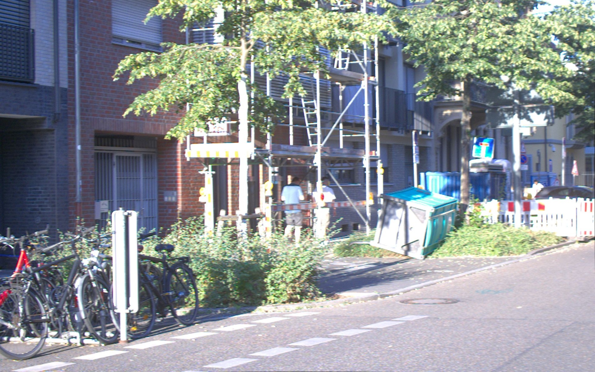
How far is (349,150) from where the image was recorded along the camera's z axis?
31.9 metres

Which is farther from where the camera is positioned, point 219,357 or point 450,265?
point 450,265

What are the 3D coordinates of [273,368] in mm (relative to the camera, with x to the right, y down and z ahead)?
(-189, 1553, 8914)

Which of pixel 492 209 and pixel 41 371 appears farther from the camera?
pixel 492 209

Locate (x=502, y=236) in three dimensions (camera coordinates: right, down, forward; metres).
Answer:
(4.56, 1.18, 23.37)

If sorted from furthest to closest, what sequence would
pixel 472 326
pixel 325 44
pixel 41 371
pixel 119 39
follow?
pixel 119 39 > pixel 325 44 > pixel 472 326 > pixel 41 371

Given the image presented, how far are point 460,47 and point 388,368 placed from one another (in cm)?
1505

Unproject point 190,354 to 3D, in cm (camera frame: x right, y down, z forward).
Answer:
(-98, 159, 988)

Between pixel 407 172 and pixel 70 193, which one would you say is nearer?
pixel 70 193

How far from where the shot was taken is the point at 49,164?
19.9m

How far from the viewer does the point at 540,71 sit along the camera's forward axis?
21847mm

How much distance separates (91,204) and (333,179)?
26.3 feet

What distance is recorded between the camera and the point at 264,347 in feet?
33.6

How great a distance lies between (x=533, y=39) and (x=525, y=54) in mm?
843

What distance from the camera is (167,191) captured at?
23801 mm

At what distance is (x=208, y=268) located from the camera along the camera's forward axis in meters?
13.4

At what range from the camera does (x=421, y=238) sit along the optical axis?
72.6 ft

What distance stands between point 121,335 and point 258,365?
194 centimetres

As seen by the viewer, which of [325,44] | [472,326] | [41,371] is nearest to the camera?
[41,371]

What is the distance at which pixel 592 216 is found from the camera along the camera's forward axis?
27629 mm

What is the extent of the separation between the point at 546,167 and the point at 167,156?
43.8m

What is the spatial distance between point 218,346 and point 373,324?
7.22 feet

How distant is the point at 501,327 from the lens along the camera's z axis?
11189 mm
